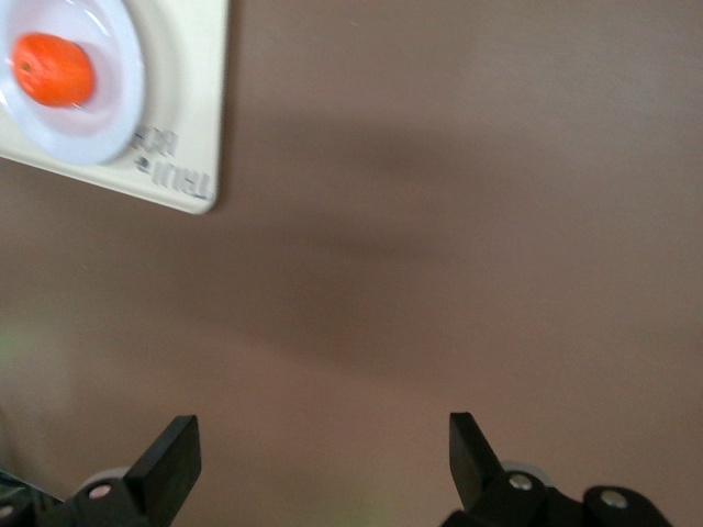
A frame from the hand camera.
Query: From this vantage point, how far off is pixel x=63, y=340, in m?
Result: 0.668 meters
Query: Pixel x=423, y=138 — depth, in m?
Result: 0.394 meters
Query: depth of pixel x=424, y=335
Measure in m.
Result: 0.460 meters
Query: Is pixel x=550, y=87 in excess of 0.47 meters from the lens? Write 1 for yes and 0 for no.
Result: 0
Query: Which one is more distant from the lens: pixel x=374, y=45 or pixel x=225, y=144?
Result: pixel x=225, y=144
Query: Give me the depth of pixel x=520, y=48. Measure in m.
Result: 0.346 meters
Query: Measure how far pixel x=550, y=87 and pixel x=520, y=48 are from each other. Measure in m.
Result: 0.040 meters
